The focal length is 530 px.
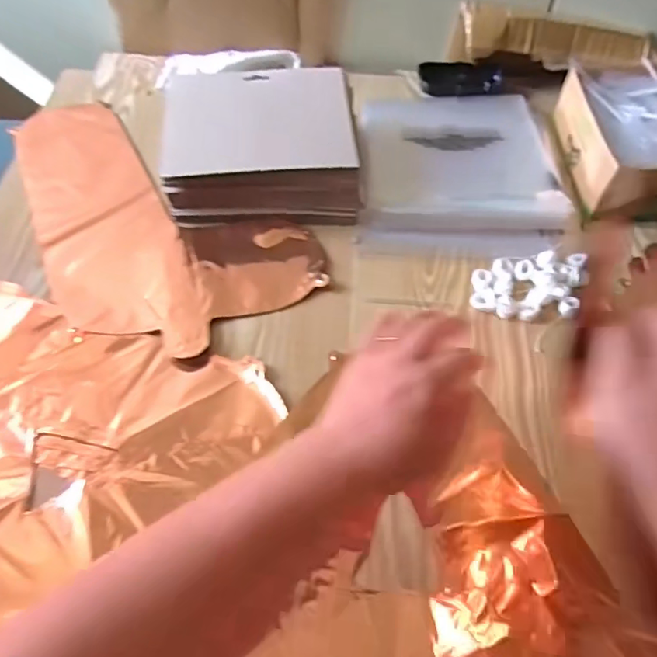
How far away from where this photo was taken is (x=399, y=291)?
0.526 meters

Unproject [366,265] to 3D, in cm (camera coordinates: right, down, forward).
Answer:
(3.8, -6.3, 53.8)

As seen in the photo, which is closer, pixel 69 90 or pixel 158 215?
pixel 158 215

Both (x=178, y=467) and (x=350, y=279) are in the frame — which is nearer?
(x=178, y=467)

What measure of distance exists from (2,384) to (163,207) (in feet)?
0.788

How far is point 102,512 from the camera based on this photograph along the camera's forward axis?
0.401 meters

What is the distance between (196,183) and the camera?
0.535m

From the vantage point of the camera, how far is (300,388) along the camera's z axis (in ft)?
1.522

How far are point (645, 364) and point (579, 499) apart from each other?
78 mm

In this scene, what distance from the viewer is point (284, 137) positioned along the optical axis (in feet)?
1.836

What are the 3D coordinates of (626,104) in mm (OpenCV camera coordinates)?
(339, -255, 608)

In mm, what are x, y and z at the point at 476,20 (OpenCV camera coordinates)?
(186, -388, 673)

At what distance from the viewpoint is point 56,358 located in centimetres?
48.0

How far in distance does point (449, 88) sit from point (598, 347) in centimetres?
54.6

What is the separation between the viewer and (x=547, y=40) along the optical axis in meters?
0.688

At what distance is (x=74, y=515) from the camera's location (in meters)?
0.400

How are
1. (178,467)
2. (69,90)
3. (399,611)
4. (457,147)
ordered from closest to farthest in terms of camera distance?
(399,611) → (178,467) → (457,147) → (69,90)

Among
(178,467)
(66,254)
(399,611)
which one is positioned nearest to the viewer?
(399,611)

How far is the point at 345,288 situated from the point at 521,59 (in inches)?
17.30

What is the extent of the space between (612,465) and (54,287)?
49.6 cm

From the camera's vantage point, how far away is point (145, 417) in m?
0.451

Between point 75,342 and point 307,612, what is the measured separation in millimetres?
308

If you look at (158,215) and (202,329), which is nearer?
(202,329)
